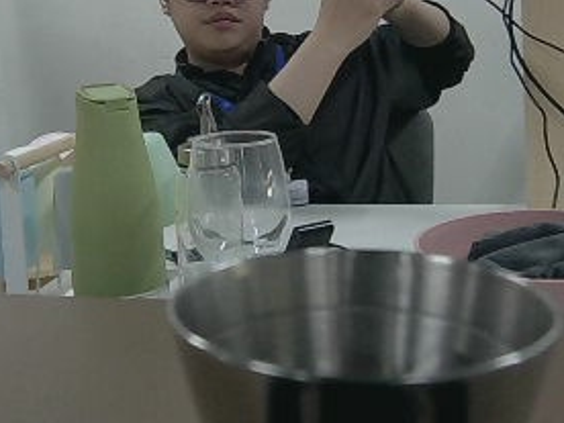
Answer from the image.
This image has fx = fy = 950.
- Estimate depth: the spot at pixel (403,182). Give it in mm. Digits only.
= 1470
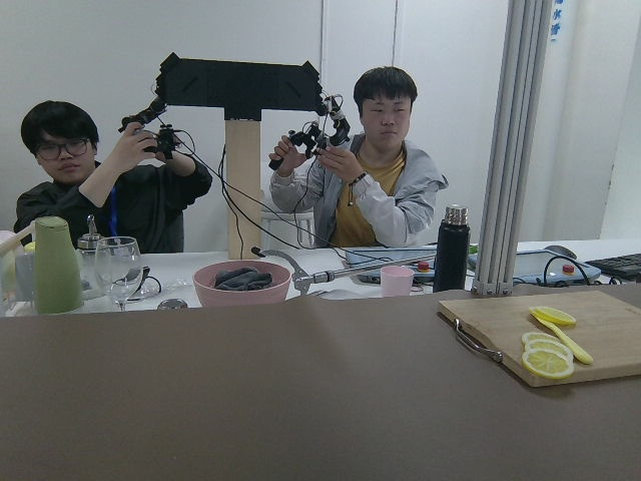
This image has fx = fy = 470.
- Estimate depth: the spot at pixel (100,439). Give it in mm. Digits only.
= 444
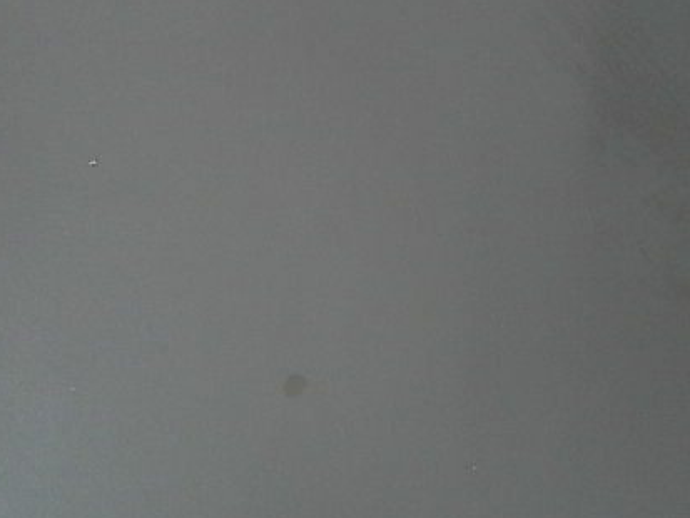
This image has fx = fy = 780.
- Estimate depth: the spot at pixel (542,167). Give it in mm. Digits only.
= 373
